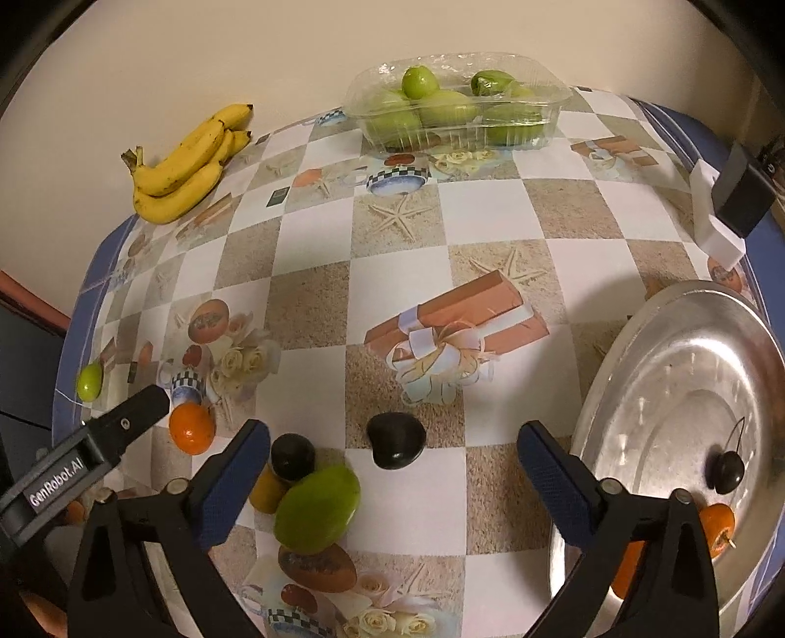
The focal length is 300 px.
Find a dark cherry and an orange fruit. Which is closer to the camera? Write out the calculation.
Dark cherry: pixel (396, 435), depth ≈ 13.7 cm
Orange fruit: pixel (192, 428), depth ≈ 16.3 cm
Comparison: 13.7 < 16.3
Closer: dark cherry
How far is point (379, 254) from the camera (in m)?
0.198
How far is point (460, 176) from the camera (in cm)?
20.7
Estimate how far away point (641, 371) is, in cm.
13.0
